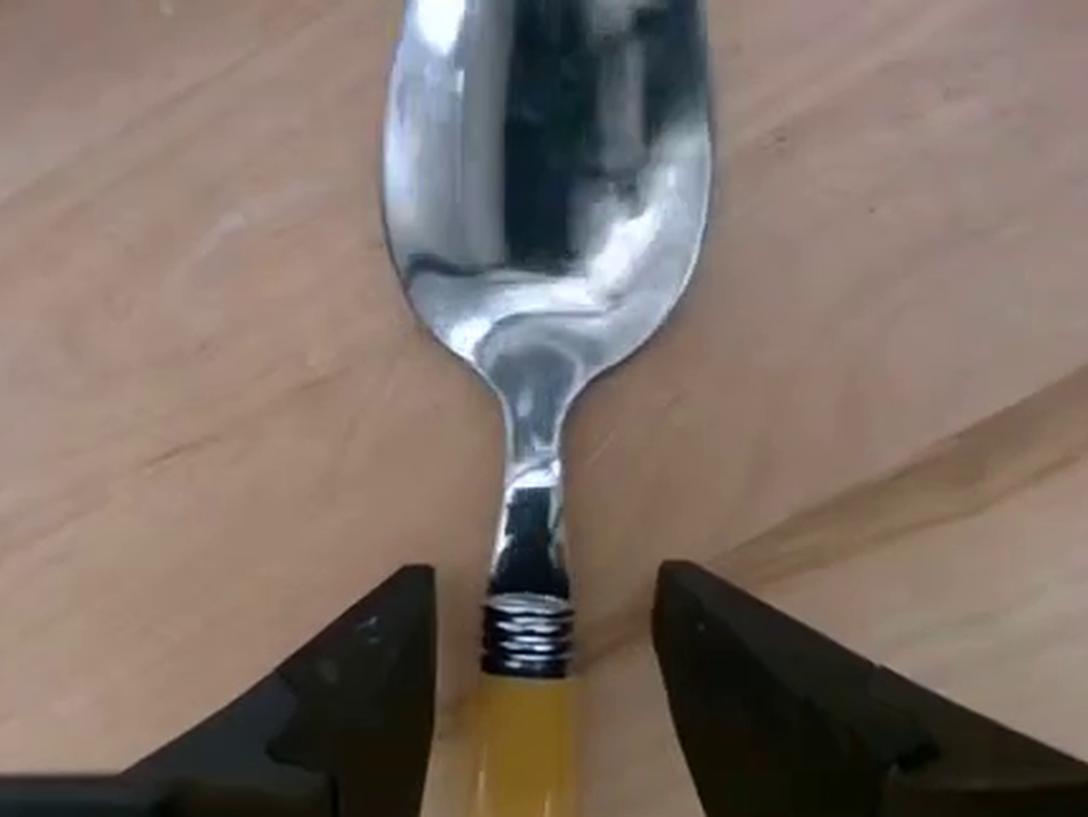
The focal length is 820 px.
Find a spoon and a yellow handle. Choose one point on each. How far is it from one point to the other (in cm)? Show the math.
Spoon: at (546, 105), depth ~ 10.8 cm
Yellow handle: at (523, 810), depth ~ 10.9 cm
Offset in the image plane ~ 9.3 cm
Depth offset = 10.9 - 10.8 = 0.1 cm
Straight-line distance = sqrt(offset in the image plane**2 + depth offset**2) = sqrt(9.3**2 + 0.1**2) = 9.3 cm
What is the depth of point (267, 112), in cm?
11.7
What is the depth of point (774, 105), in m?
0.109
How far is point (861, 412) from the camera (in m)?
0.107
